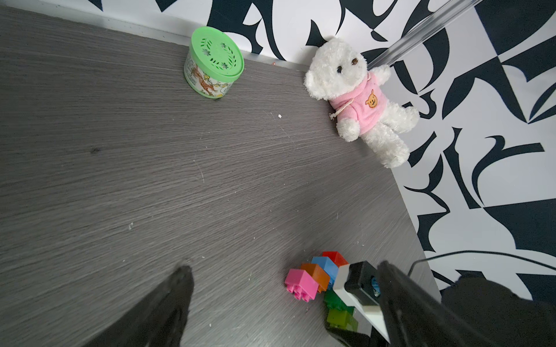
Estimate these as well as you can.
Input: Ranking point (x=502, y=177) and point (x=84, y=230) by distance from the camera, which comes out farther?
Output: point (x=502, y=177)
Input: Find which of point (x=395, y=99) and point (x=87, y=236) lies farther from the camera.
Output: point (x=395, y=99)
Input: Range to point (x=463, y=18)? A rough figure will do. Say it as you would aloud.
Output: forty-eight centimetres
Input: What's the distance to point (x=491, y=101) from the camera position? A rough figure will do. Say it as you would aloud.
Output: forty-seven centimetres
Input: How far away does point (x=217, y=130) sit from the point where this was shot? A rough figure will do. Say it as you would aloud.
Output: twenty-eight centimetres
